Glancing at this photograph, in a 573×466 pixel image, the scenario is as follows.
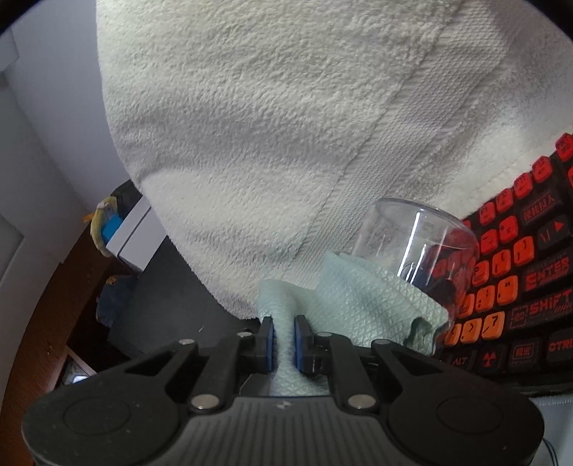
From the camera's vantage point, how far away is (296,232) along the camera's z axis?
0.903ft

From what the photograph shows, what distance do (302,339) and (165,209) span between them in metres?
0.318

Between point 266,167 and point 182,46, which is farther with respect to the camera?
point 266,167

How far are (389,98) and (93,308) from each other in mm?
2407

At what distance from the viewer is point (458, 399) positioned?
0.156ft

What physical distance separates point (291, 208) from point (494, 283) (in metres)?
0.198

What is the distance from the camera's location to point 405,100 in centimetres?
14.8

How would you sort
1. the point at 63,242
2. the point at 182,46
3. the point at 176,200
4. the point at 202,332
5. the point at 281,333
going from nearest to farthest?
the point at 281,333, the point at 182,46, the point at 176,200, the point at 202,332, the point at 63,242

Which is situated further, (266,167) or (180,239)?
(180,239)

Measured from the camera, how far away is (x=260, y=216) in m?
0.284

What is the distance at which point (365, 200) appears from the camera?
0.227 metres

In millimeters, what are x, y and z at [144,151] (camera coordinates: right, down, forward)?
(-181, -141, 289)

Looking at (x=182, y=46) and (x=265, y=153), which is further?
(x=265, y=153)

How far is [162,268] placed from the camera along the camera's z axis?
0.499 meters

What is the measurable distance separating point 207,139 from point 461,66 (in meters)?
0.238

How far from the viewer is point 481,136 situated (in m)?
0.144

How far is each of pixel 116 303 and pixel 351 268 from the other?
20.93 inches

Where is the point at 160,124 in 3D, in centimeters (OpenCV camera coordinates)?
(-13.5, -14.7, 24.0)

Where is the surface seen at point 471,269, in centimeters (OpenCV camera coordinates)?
(11.8, 0.6, 13.7)

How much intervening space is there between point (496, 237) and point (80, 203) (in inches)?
100.79

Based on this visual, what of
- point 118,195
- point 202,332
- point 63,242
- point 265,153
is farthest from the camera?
point 63,242

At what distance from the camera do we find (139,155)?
11.85 inches

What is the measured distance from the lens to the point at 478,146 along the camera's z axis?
14.9 cm
